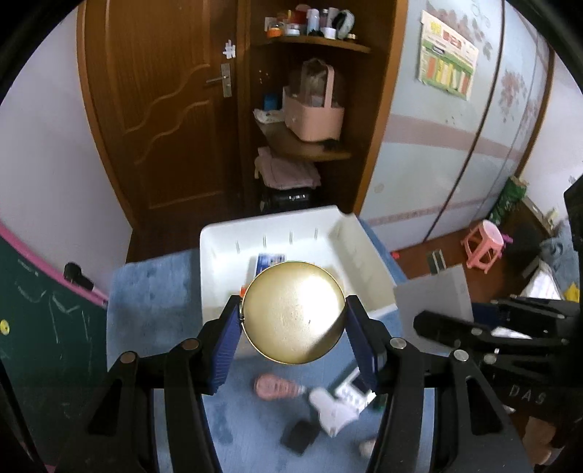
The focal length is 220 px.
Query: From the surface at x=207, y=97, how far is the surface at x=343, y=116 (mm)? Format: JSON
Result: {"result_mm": 671}
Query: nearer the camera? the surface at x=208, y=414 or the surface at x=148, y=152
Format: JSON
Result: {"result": "surface at x=208, y=414"}
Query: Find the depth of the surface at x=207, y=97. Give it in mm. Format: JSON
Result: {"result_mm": 873}
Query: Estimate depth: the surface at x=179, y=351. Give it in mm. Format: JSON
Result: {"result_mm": 67}
